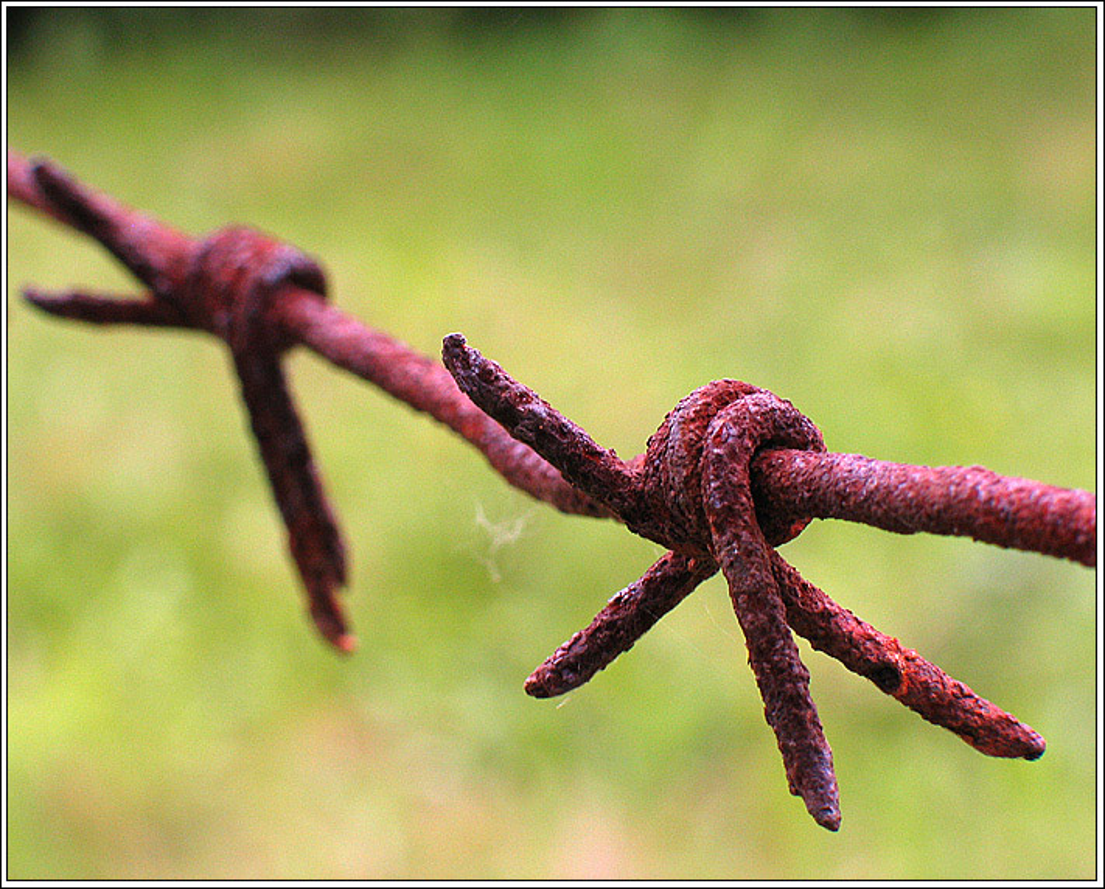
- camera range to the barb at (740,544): 0.077 m.
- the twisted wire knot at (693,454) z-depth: 0.080 m.
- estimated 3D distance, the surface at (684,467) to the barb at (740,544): 0.005 m.
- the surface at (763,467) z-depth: 0.080 m.
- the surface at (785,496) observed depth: 0.079 m.
